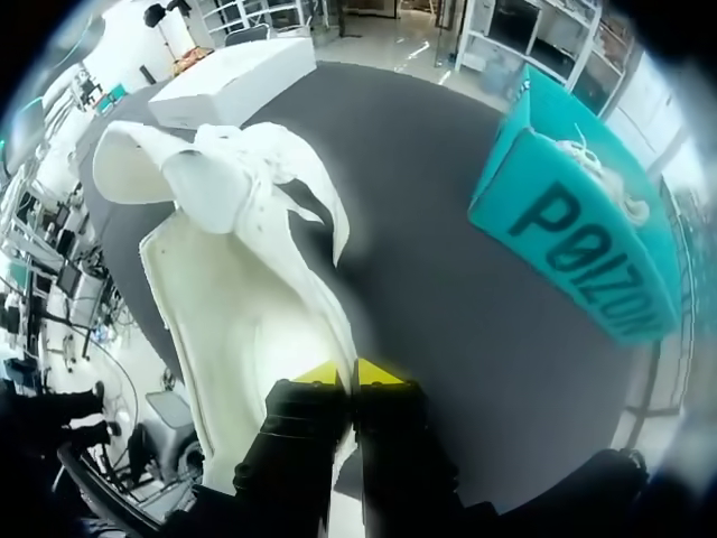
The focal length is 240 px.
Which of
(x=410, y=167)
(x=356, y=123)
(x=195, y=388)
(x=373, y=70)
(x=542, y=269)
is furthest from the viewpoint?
(x=373, y=70)

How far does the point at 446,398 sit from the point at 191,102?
0.628 m

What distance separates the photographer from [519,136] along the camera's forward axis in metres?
0.133

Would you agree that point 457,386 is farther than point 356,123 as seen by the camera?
No

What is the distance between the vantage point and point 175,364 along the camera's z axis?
0.235m

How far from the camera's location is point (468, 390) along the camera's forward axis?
21.2 centimetres

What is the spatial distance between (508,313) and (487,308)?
30 millimetres

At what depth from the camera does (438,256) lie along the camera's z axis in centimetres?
25.9

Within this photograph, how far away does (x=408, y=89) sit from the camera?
0.370 metres

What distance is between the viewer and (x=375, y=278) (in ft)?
0.841

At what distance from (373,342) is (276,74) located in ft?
1.699

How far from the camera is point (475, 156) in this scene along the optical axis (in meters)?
0.304

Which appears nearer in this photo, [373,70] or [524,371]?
[524,371]

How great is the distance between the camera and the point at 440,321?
238 mm

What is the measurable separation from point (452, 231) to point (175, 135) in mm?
646

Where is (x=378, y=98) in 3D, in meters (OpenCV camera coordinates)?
(0.052, -0.330, 0.359)

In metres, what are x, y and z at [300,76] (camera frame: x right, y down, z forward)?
(-0.115, -0.452, 0.401)
